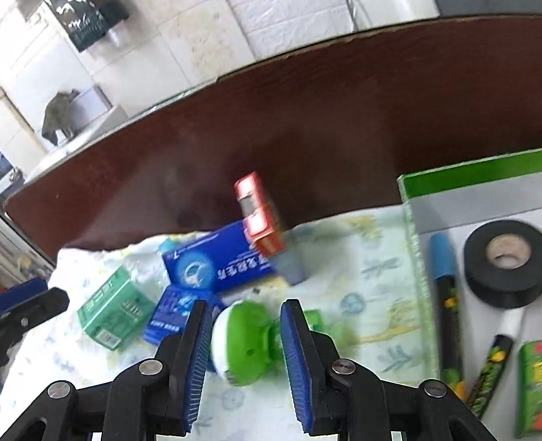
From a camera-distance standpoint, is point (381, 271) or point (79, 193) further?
point (79, 193)

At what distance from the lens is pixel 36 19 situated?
0.550m

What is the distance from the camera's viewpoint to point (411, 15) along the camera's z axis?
0.186 metres

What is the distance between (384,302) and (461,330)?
0.223ft

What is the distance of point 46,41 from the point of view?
0.611 meters

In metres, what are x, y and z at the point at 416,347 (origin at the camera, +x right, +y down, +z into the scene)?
(0.107, 0.091, 0.192)

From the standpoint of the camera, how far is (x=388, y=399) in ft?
0.207

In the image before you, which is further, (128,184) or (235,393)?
(128,184)

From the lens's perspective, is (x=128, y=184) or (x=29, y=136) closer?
(x=128, y=184)

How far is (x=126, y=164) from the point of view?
0.969 feet

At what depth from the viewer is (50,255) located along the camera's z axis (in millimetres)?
485

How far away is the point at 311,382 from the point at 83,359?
1.125 feet

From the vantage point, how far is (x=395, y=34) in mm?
172

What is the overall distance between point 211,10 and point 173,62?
0.583 feet

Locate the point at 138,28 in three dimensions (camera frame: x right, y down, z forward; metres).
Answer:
(-0.325, -0.492, 0.615)

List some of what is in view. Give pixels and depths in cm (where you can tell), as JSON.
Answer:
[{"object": "green box", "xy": [514, 186]}, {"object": "green-and-white jar", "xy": [248, 337], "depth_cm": 18.4}]

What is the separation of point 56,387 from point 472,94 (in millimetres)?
289

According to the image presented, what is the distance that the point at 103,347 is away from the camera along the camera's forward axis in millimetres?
294
